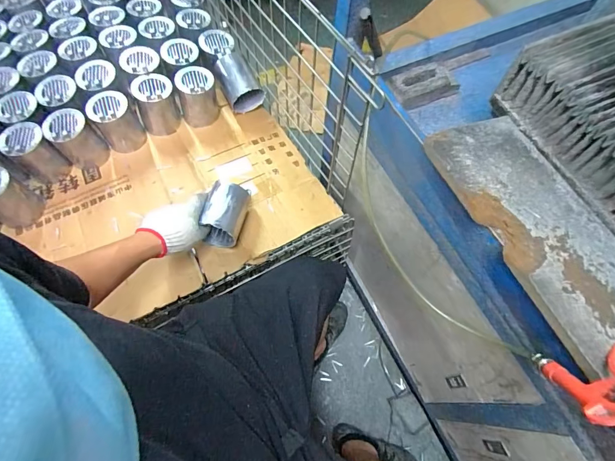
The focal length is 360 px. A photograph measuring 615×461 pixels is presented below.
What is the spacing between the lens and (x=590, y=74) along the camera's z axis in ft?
1.628

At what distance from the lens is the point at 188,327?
1.867 feet

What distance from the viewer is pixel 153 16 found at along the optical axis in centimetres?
91.5

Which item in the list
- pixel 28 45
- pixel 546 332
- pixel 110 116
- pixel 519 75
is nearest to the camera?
pixel 546 332

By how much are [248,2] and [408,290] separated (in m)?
0.738

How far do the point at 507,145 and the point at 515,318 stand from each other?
0.842 ft

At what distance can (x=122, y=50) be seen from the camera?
86.3 centimetres

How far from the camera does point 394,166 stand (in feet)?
2.133

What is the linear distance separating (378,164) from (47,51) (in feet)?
2.690

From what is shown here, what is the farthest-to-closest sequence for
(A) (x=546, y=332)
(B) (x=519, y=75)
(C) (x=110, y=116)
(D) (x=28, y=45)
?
(D) (x=28, y=45)
(C) (x=110, y=116)
(B) (x=519, y=75)
(A) (x=546, y=332)

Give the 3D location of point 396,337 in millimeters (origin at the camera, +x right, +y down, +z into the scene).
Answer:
(255, 308, 1030)

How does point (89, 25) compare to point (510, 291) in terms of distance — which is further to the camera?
point (89, 25)

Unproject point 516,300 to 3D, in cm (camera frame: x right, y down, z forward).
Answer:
(28.2, 9.4, 48.5)

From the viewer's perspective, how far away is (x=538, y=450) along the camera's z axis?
0.589 meters

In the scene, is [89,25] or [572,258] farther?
[89,25]

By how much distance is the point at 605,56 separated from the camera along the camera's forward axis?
0.512 m

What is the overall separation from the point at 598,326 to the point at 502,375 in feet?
0.747

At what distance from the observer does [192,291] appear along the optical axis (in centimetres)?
73.2

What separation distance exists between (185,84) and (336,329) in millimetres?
817

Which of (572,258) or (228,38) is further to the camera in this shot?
(228,38)

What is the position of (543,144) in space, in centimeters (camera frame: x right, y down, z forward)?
(36.1, -13.2, 55.1)

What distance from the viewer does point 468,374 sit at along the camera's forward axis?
72.0cm

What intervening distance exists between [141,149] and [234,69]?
298 mm
